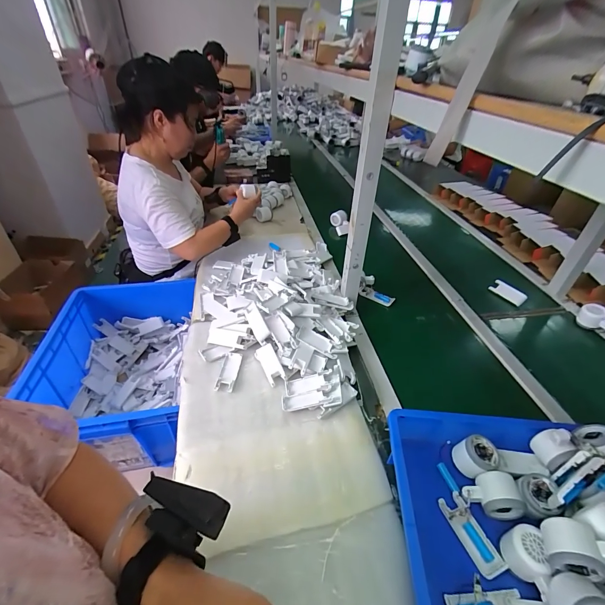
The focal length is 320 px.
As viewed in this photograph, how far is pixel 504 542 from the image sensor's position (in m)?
0.464

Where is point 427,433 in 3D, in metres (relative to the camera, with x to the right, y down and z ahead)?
(0.231, 0.241, 0.587)

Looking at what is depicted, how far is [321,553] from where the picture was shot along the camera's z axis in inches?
18.08

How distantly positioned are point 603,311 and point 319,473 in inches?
35.33

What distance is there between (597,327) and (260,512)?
98.9 cm

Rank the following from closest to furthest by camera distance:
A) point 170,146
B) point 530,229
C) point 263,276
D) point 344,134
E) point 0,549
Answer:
point 0,549
point 263,276
point 170,146
point 530,229
point 344,134

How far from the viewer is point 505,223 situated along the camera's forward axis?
1328 mm

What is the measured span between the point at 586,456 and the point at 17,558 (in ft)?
2.251

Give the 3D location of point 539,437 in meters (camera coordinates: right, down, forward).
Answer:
(0.415, 0.236, 0.555)

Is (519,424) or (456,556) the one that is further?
(519,424)

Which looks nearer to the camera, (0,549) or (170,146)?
(0,549)

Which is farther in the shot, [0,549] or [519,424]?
[519,424]

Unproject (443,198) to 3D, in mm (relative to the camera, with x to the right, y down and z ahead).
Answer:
(731, -538, 1646)

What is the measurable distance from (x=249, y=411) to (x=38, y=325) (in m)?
1.665

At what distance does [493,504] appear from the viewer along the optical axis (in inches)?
19.25

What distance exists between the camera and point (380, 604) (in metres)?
0.423

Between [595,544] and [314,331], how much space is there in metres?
0.548

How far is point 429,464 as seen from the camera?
562 mm

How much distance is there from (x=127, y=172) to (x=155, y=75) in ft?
0.966

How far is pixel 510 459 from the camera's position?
0.552 metres

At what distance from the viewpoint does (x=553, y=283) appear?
102.1 cm

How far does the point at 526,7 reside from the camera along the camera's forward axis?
37.0 centimetres

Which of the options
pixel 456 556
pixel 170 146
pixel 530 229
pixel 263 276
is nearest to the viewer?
pixel 456 556
